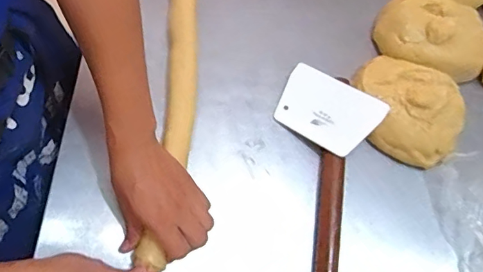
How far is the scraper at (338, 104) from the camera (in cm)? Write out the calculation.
Edge pixels: (288, 77), (380, 124)
True size ≈ 13.9 cm
Size in the image = √((380 - 288)² + (124 - 77)²) = 103 px
Focal length ≈ 470 px
Depth = focal length × true size / size in the image = 470 × 13.9 / 103 = 63.4 cm
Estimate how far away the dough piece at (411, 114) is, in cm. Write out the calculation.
Edge pixels: (353, 85), (458, 85)
True size ≈ 14.1 cm
Size in the image = 458 - 353 = 105 px
Depth = focal length × true size / size in the image = 470 × 14.1 / 105 = 63.1 cm
